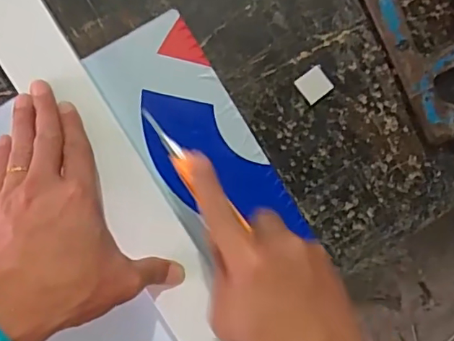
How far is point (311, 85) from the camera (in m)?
0.450
